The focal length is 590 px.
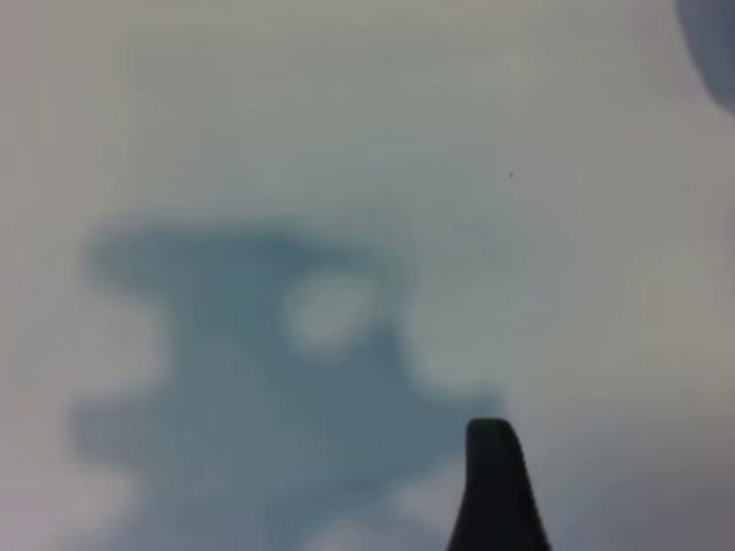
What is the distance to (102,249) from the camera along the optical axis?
0.816 feet

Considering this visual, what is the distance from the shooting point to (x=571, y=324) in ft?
0.82

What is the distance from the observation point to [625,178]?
0.847ft

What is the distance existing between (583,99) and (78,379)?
9.55 inches

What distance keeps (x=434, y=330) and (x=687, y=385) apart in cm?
10.6

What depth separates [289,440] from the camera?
233mm

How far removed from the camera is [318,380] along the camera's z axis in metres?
0.24

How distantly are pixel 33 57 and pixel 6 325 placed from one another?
0.12 meters

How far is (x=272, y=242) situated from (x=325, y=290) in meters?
0.03

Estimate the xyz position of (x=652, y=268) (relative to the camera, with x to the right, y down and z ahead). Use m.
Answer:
(0.119, 0.003, 0.256)

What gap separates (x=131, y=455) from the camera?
22.9 centimetres

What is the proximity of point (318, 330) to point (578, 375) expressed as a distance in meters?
0.11

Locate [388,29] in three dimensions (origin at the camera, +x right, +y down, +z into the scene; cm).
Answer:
(0.6, -10.7, 27.5)

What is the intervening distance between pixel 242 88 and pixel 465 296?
5.34 inches

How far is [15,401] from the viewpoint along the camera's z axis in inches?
9.12

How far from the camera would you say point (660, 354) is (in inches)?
9.80

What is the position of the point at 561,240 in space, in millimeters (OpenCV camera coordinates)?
(80, -8, 256)

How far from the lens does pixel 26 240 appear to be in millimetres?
249
